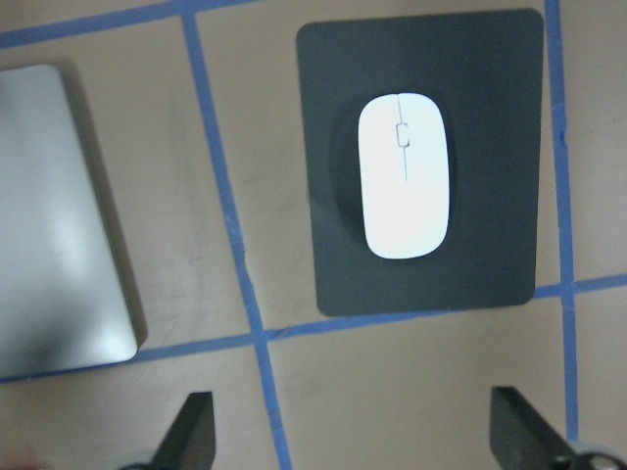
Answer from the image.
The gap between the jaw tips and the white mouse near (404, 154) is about 19 cm.
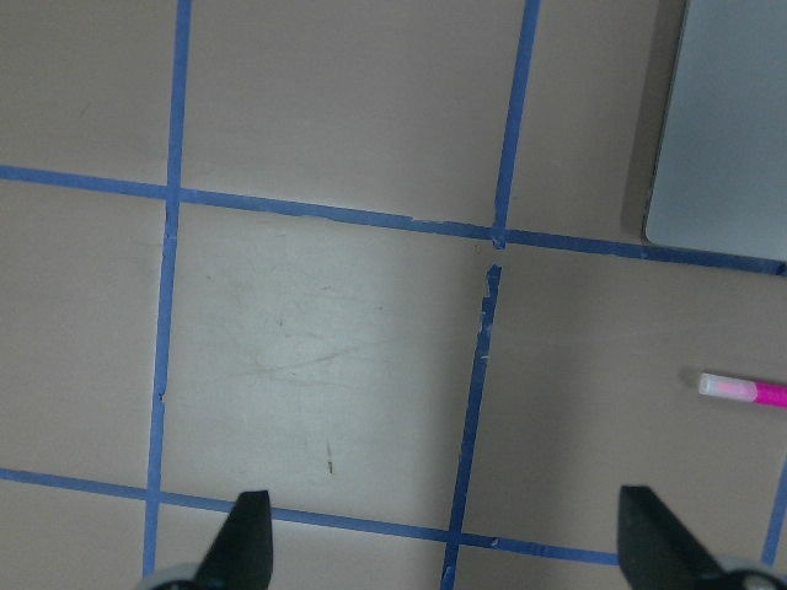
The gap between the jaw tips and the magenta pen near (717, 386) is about 34 cm.
